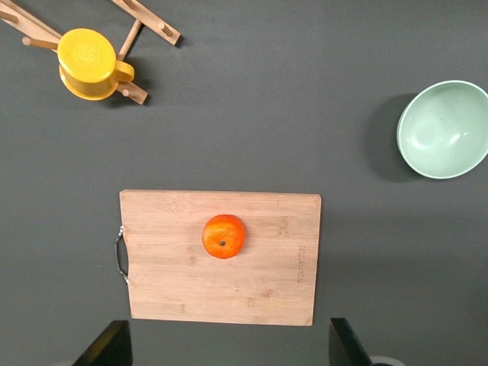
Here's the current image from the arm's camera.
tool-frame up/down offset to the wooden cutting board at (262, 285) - down by 10 centimetres
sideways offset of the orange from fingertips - left by 3 centimetres
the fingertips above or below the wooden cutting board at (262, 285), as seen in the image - below
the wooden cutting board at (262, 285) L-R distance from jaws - right by 3 centimetres
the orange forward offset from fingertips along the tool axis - 35 centimetres
